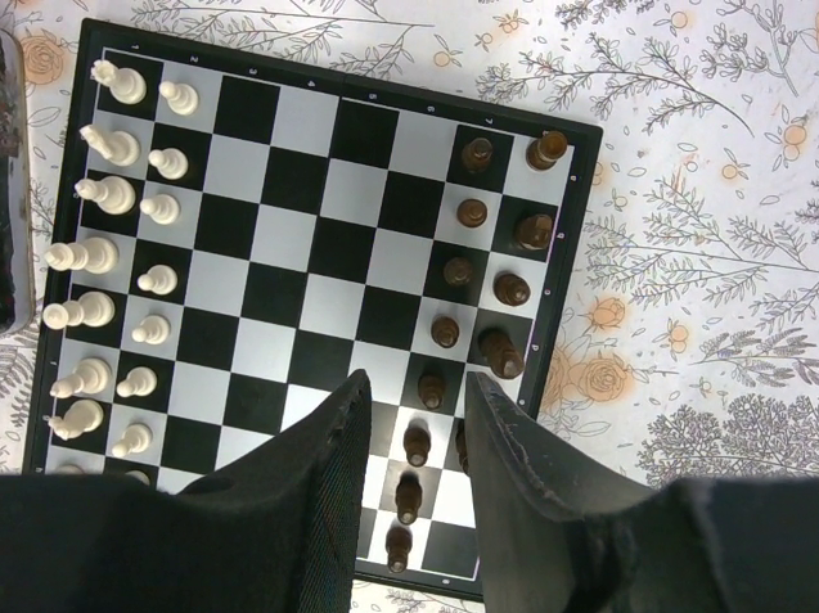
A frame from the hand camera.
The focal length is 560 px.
Left of the end effector or right of it, where's the dark brown pawn at x=498, y=350?
[A] left
[B] right
[B] right
Find the distance between the dark brown pawn at x=498, y=350 and the camera.
[A] 15.8 cm
[B] 29.5 cm
[B] 29.5 cm
Which way, and how far, should the hand shift sideways to be centered on the board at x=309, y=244?
[A] left by 6.0 cm
[B] right by 6.0 cm
[A] left by 6.0 cm
